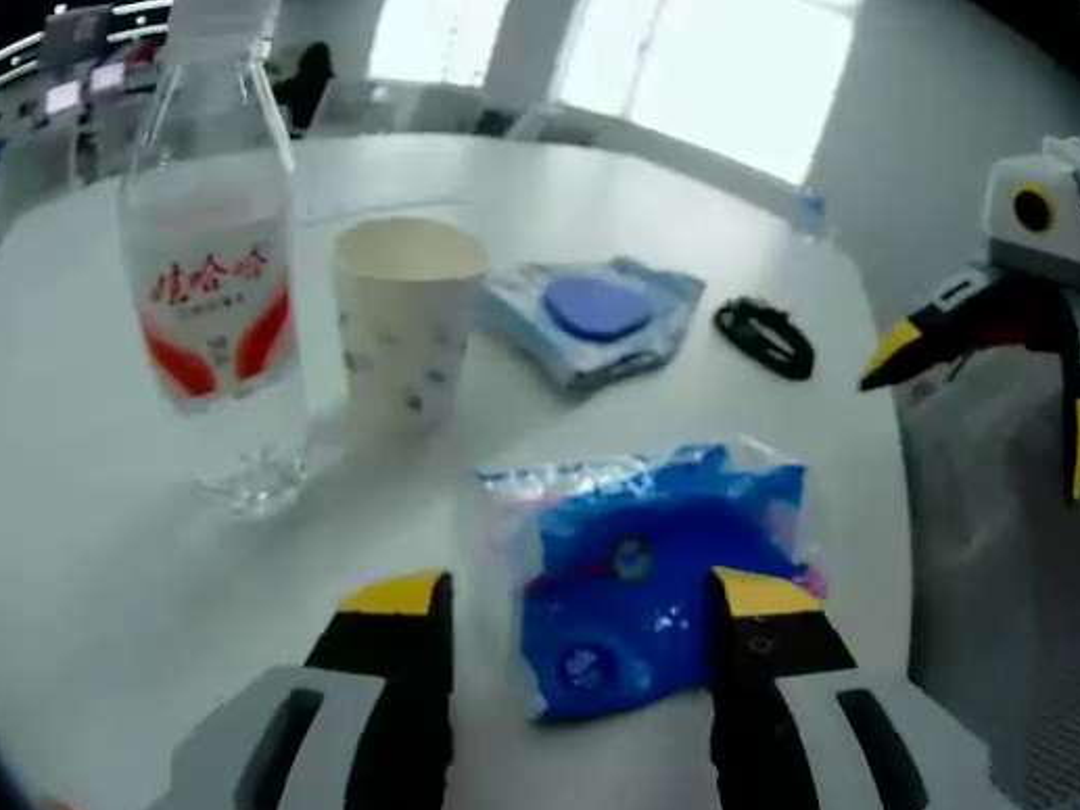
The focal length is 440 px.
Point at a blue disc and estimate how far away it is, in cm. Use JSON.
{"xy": [592, 310], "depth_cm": 31.6}
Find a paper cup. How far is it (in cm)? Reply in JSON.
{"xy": [383, 257], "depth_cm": 17.8}
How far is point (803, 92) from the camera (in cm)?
180.1
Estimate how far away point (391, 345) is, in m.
0.157
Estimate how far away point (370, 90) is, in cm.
209.1
